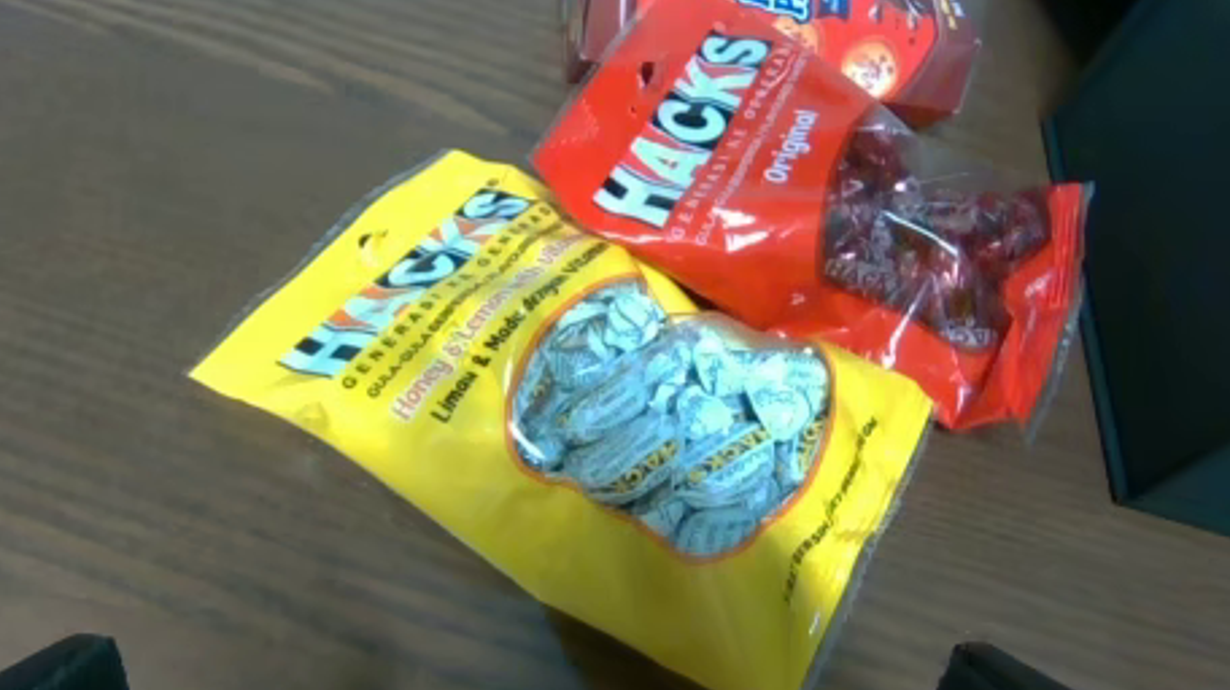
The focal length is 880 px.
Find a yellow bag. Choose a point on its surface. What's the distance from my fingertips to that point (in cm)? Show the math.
Where the fingertips would meet: at (515, 686), depth ≈ 9.5 cm
Yellow bag: at (659, 456), depth ≈ 18.8 cm
Ahead = object depth − fingertip depth = 18.8 − 9.5 = 9.3 cm
Right of the fingertips ≈ 3.0 cm
Down from the fingertips ≈ -1.6 cm
Total distance = √(ahead² + right² + down²) = √(9.3² + 3.0² + (-1.6)²) = 9.9 cm
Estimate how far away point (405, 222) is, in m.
0.24
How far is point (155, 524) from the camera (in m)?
0.20
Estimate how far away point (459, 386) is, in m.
0.20
